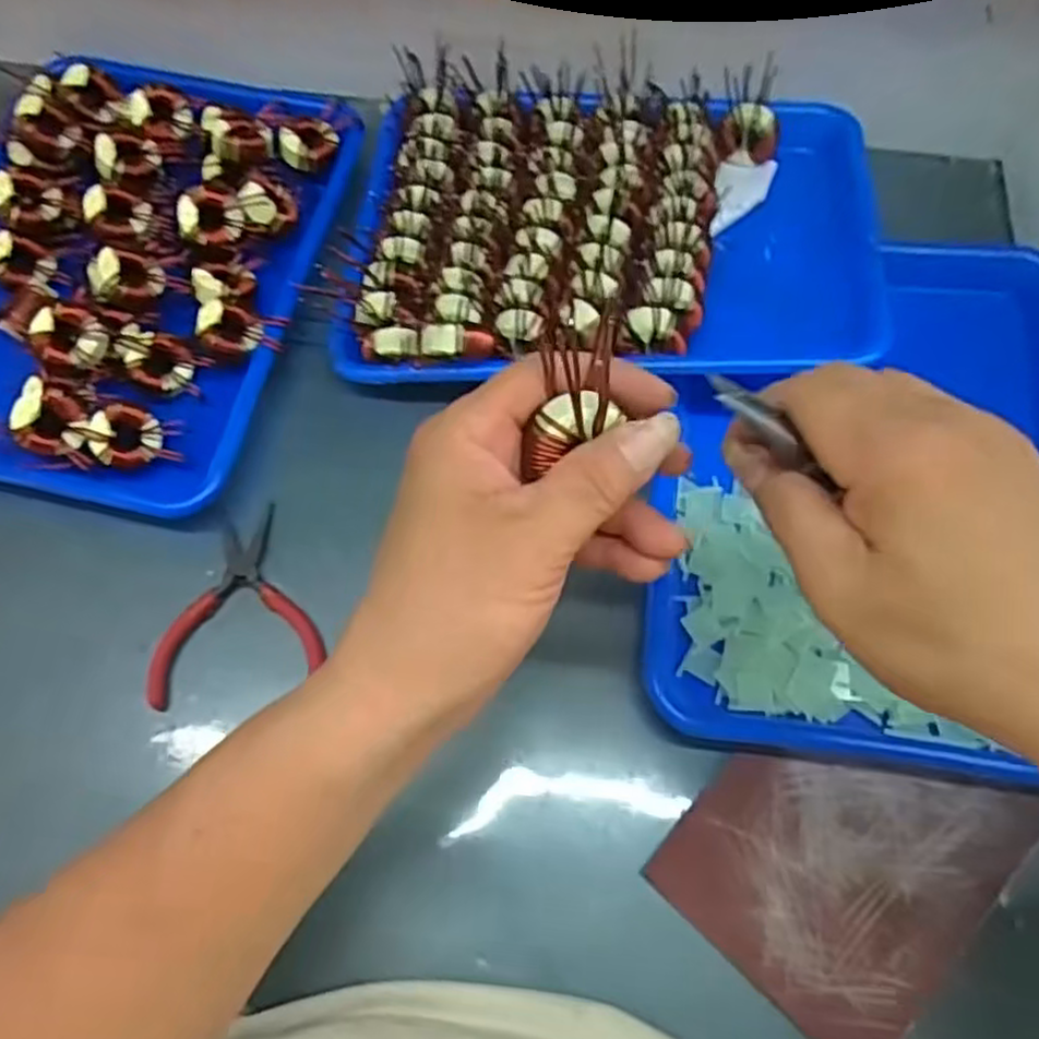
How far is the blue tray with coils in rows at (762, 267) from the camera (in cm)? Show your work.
Edge pixels: (353, 250), (878, 244)
Real span ≈ 33.3 cm
Span in pixels = √((878 - 353)² + (250 - 244)²) = 525 px
Focal length ≈ 800 px
Distance from the camera = focal length × real span / span in pixels = 800 × 33.3 / 525 = 50.7 cm
